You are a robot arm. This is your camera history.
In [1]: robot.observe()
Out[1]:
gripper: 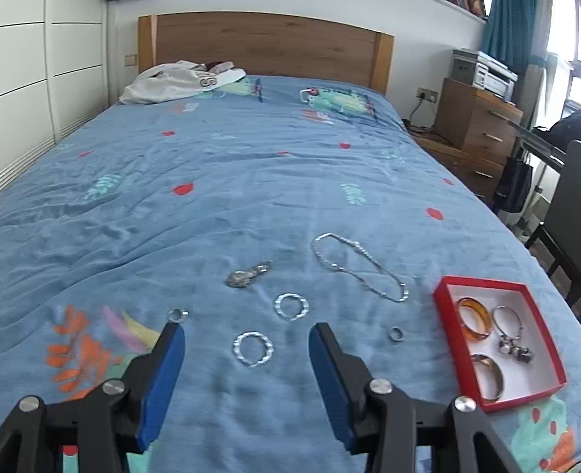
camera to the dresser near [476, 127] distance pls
It's roughly 153.5 centimetres from the lens.

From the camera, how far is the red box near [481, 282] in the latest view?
Its depth is about 40.9 centimetres.

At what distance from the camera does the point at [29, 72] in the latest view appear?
It's roughly 76.6 centimetres from the lens.

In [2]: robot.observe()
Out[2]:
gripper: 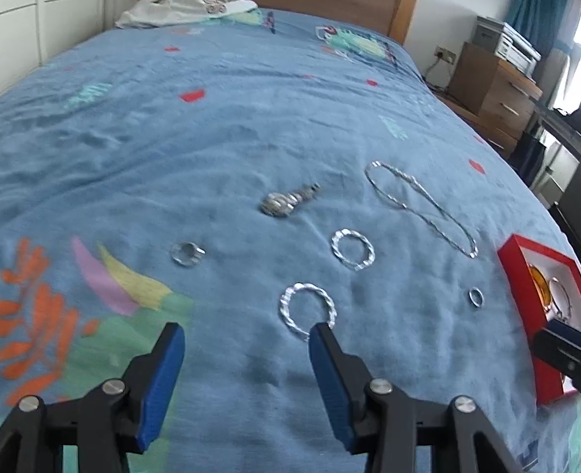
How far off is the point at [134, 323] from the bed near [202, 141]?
The distance is about 21.6 centimetres.

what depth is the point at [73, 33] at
Close to 97.2 centimetres.

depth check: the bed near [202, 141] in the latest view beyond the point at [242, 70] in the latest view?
No

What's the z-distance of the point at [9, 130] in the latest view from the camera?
Close to 28.0 centimetres.

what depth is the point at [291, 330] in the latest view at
Estimated at 19.3 centimetres.

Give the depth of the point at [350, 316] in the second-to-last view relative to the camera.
Around 36.1 centimetres.

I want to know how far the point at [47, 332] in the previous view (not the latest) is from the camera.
Roughly 25.9 centimetres from the viewpoint.

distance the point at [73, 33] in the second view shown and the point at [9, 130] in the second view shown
About 131.6 centimetres apart.

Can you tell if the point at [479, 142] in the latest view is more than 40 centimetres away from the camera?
Yes

